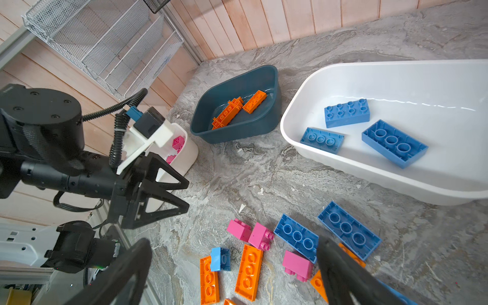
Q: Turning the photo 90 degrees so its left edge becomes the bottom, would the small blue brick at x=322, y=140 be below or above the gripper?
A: above
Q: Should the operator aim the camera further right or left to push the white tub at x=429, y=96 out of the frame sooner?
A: left
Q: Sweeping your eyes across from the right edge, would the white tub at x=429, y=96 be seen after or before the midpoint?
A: before
